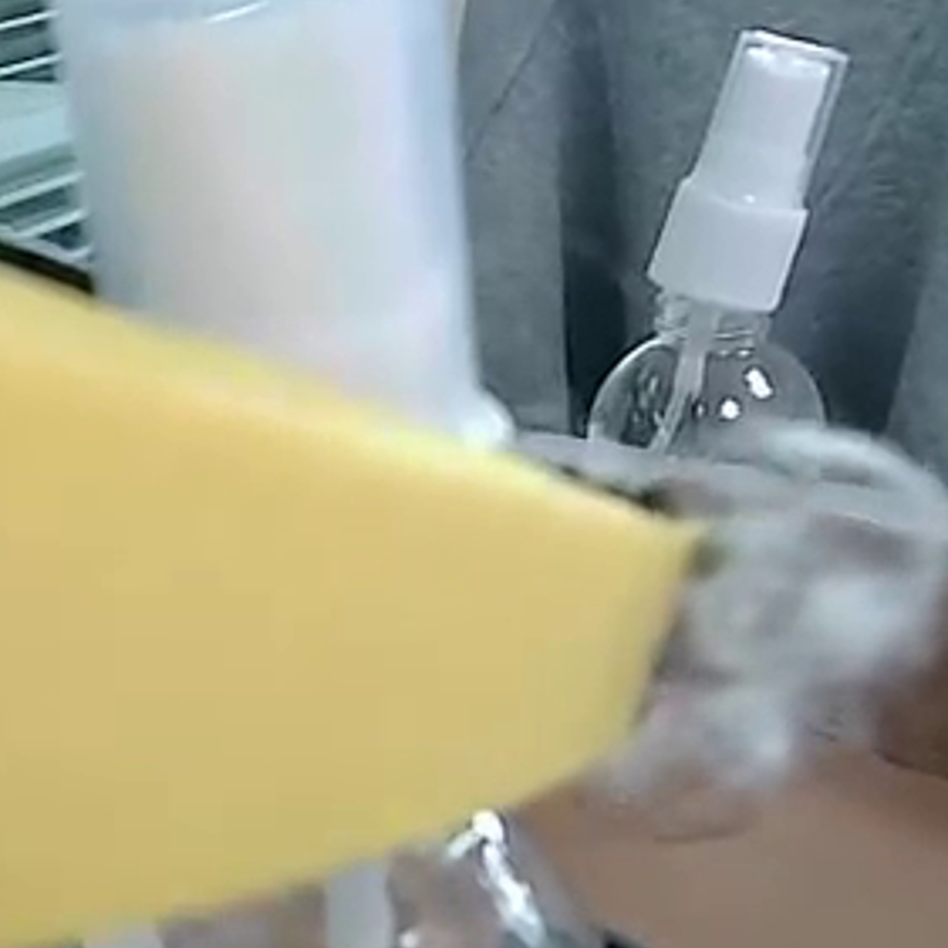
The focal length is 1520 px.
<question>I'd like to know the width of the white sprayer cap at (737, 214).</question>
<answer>about 0.7in</answer>
